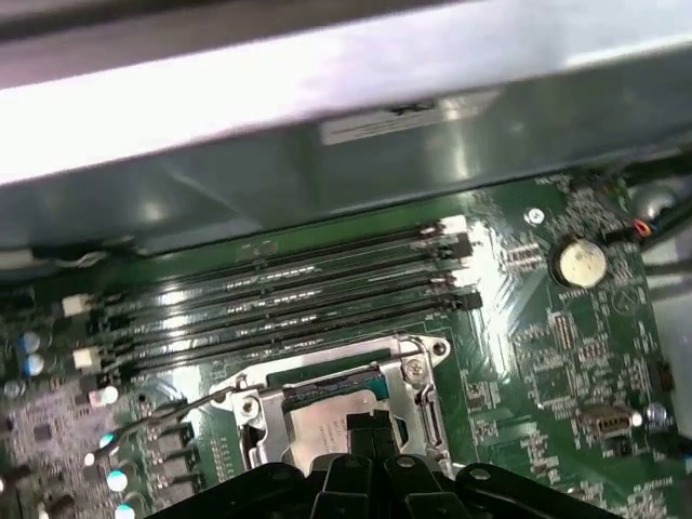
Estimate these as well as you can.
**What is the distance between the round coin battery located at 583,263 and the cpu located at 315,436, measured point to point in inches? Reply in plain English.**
Roughly 5.2 in in a straight line.

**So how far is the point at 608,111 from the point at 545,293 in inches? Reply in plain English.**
It's about 3.9 in.

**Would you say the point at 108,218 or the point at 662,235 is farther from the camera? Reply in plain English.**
Looks like the point at 662,235.

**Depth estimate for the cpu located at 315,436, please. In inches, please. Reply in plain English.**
6.7 in from the camera.

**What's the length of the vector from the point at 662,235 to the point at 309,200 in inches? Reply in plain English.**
Approximately 6.6 in.

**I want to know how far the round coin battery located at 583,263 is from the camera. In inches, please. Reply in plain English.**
It's roughly 7.0 in from the lens.

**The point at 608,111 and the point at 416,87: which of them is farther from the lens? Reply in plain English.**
I'd go with the point at 608,111.

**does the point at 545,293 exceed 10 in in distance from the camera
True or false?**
False

